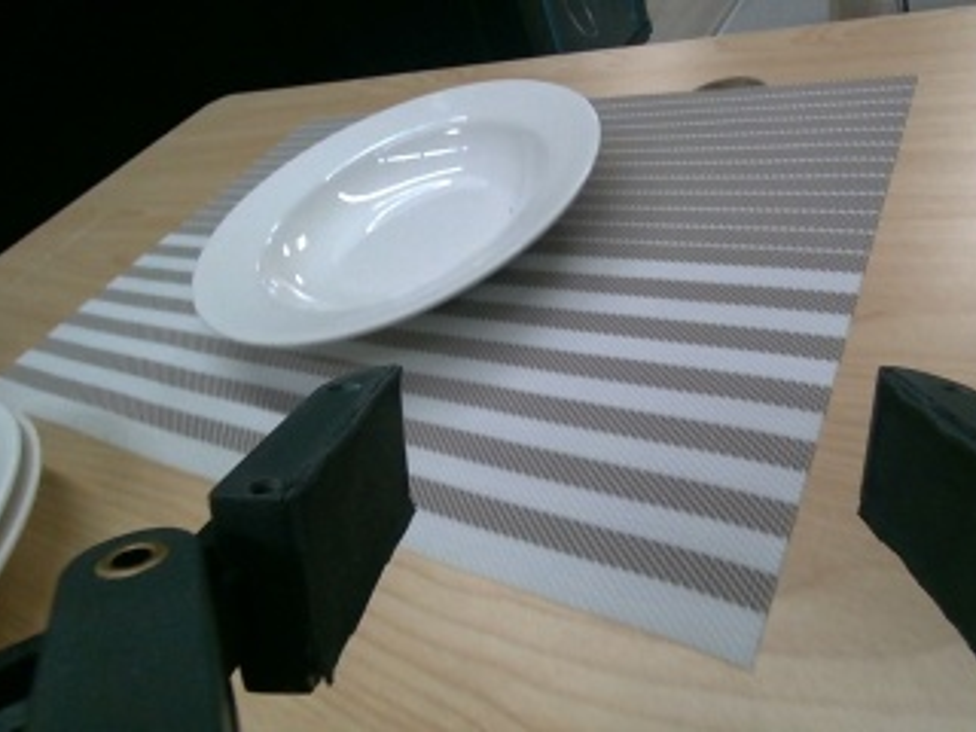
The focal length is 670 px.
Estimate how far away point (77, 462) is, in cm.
31.1
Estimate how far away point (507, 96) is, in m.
0.365
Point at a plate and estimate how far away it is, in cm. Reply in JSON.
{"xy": [404, 205], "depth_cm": 37.5}
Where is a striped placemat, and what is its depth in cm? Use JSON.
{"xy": [620, 373], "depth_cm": 24.7}
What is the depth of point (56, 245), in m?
0.523
